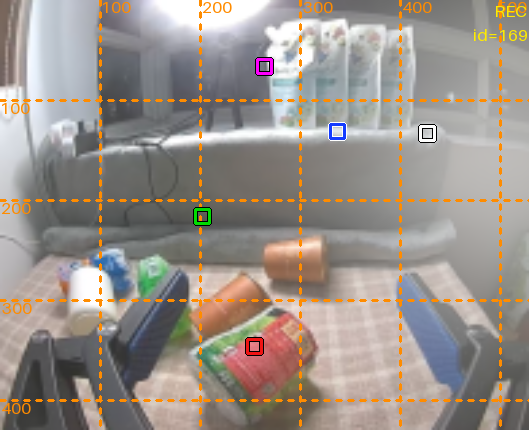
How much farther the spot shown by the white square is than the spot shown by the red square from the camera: 7.0 inches.
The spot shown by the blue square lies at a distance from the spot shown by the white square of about 6.2 inches.
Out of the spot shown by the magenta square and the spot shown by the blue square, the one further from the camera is the spot shown by the magenta square.
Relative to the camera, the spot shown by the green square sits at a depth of 18.1 inches.
